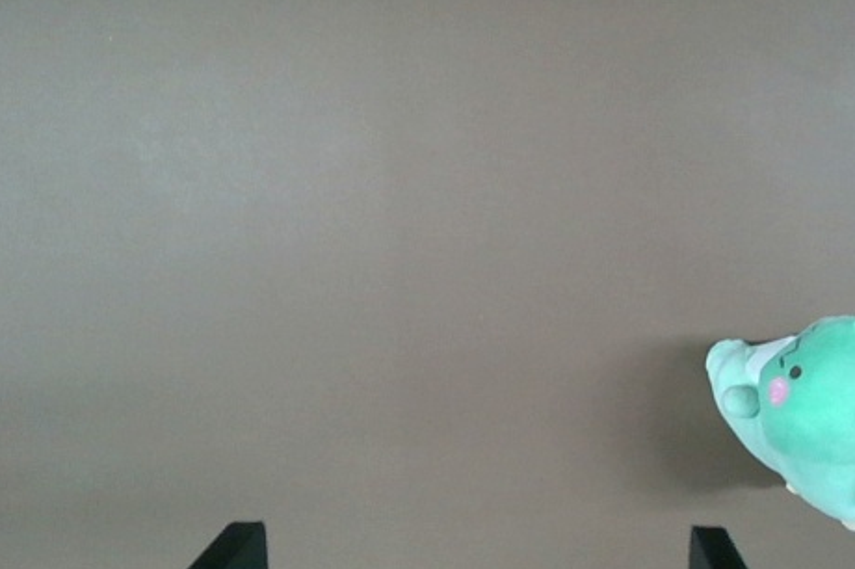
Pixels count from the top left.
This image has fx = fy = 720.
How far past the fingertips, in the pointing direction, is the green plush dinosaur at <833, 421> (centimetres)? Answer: about 24.2cm
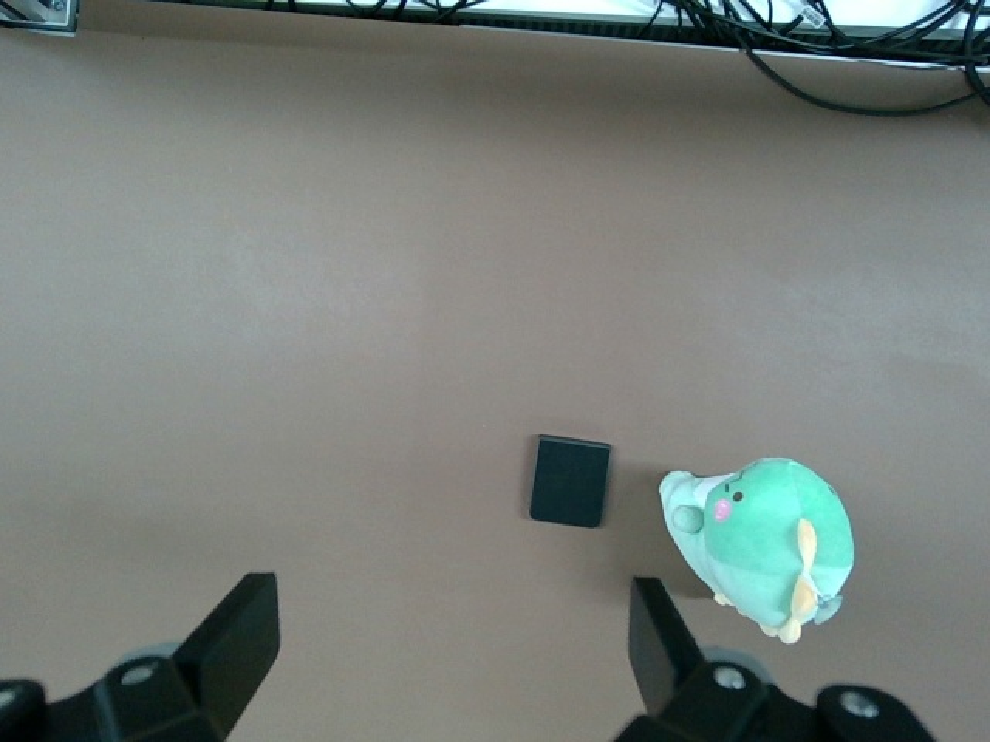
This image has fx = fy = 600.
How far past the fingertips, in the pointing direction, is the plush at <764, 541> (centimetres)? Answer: about 24.9cm
